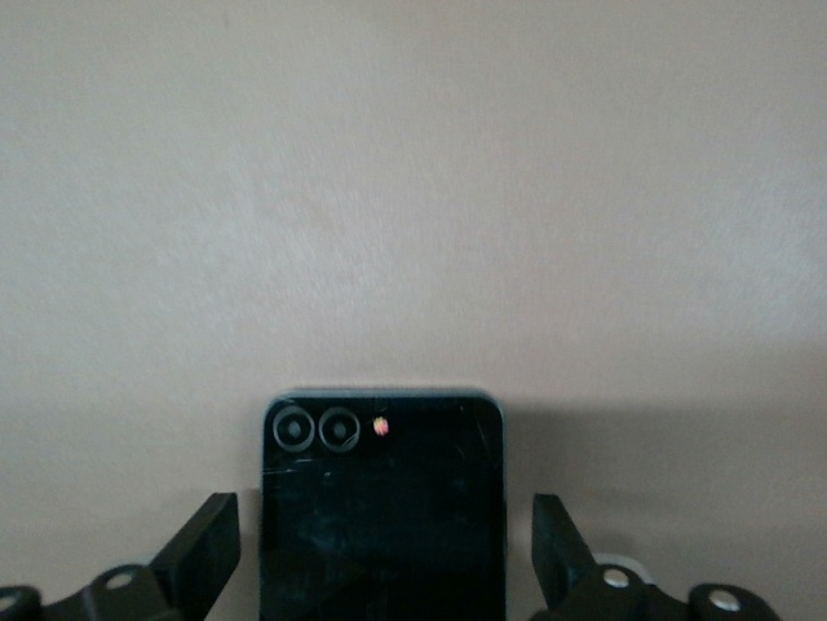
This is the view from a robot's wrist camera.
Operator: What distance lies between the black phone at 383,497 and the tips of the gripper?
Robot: 17 millimetres.
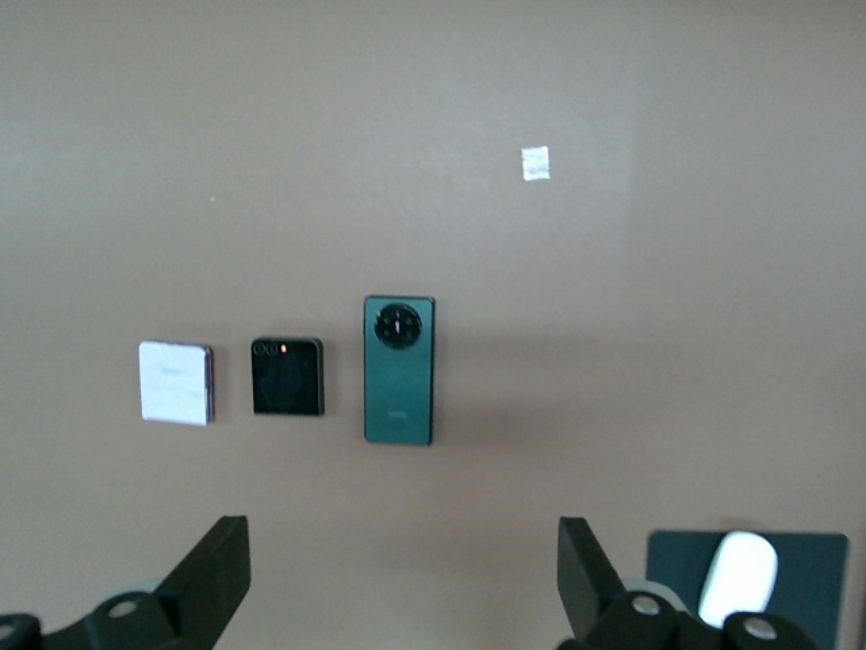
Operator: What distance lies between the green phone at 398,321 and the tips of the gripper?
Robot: 369 millimetres.
